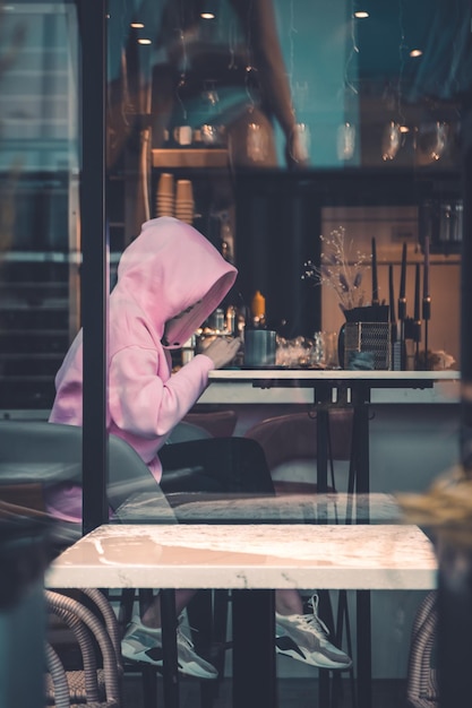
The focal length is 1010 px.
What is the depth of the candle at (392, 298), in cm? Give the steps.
Opposite edges: (389, 264), (393, 324)
Physical span: about 26.1 cm
Span in the image = sqrt((393 - 389)^2 + (324 - 264)^2) = 60 px
Depth = focal length * physical span / span in the image = 1010 * 26.1 / 60 = 439.4 cm
